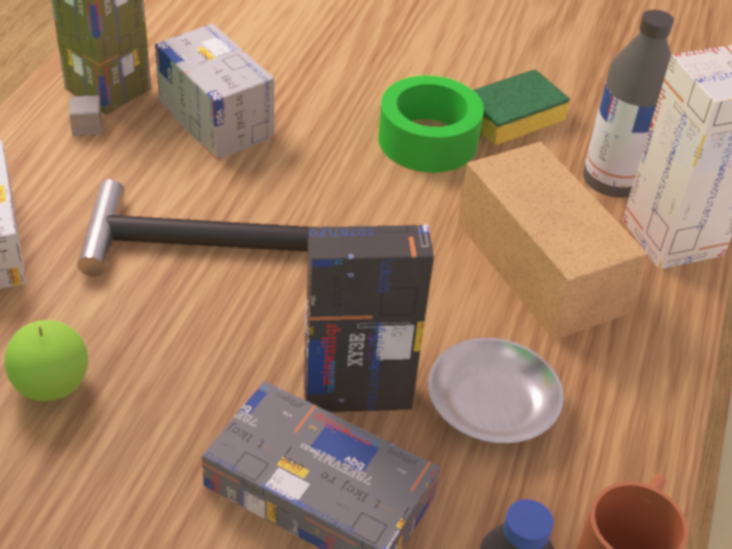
> What is the distance between the camera and the bottle seen at (x=628, y=106) in centimeters? Answer in JSON.
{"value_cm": 112.0}
> What is the distance between the camera and the hammer seen at (x=173, y=231) in centimeters? Answer in JSON.
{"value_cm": 109.0}
> What is the distance between the camera and the box seen at (x=702, y=153) in centimeters? Answer in JSON.
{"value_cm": 102.4}
> What is the distance between the camera and the spot at (x=543, y=223) in centimeters? Answer in JSON.
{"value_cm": 104.3}
> What is the distance between the camera and the spot at (x=135, y=142) in centimeters? Answer in JSON.
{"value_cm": 121.5}
> What is the distance between the camera and the spot at (x=729, y=160) in centimeters? Answer in JSON.
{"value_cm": 104.3}
